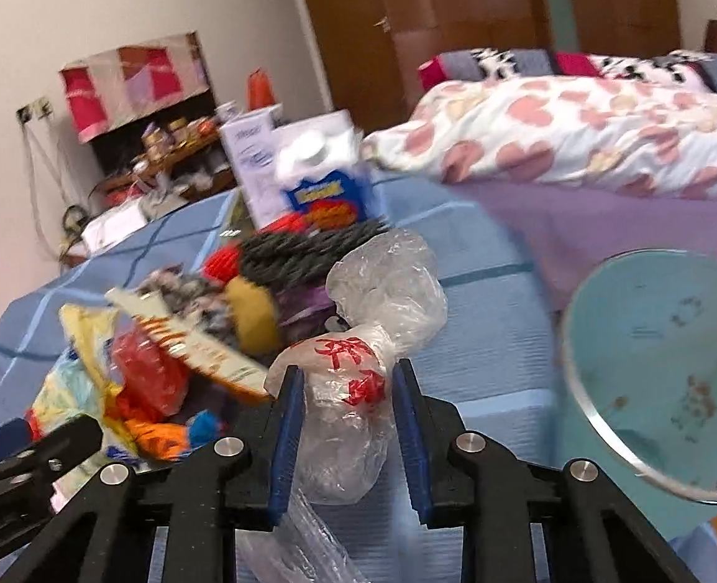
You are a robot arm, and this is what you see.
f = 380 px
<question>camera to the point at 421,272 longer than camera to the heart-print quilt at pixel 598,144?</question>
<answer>No.</answer>
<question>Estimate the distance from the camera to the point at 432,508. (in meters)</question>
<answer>Approximately 0.065 metres.</answer>
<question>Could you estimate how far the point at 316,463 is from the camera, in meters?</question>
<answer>Approximately 0.114 metres.</answer>
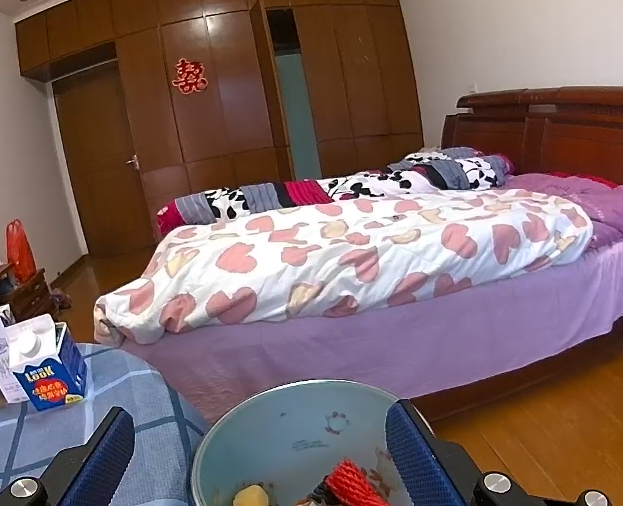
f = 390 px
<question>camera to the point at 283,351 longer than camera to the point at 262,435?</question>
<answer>Yes.</answer>
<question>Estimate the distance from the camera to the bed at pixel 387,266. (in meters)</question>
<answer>Approximately 0.901 metres.</answer>
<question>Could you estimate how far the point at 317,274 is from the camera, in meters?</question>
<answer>Approximately 0.888 metres.</answer>
